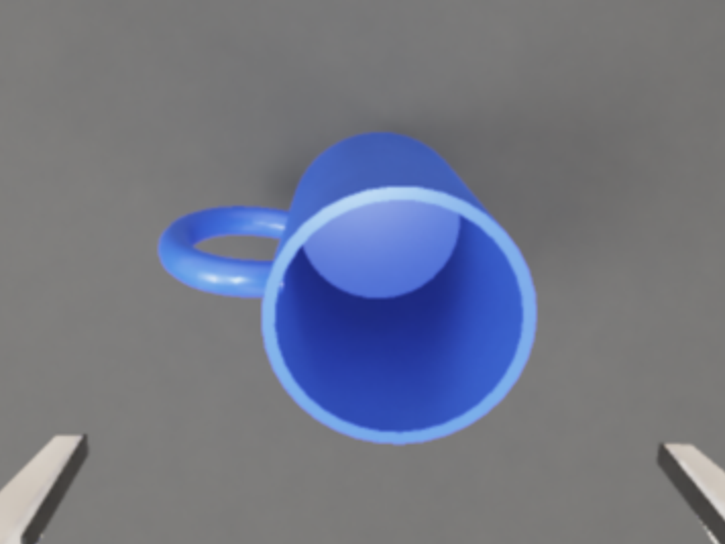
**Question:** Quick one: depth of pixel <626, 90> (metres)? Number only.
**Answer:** 0.280

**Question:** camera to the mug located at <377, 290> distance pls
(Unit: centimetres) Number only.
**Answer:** 29.6

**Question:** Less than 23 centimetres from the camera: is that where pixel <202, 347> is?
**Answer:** no

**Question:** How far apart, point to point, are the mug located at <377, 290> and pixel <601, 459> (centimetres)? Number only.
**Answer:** 12.2

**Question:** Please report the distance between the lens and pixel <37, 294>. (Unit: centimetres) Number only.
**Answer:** 29.8

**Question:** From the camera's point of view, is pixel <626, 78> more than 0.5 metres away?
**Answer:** no

